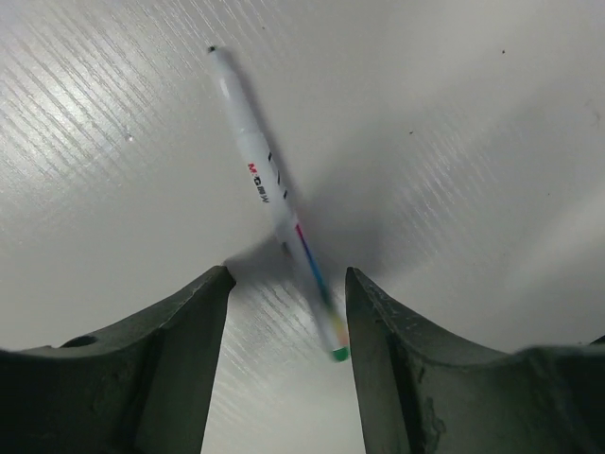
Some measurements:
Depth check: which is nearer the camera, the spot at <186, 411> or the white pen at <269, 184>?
the spot at <186, 411>
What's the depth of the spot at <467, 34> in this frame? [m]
~0.12 m
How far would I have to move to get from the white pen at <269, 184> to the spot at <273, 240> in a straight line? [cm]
~2 cm
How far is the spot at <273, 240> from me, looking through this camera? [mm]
~145 mm
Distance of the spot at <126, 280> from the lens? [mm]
~150 mm
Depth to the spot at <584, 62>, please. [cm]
~13 cm
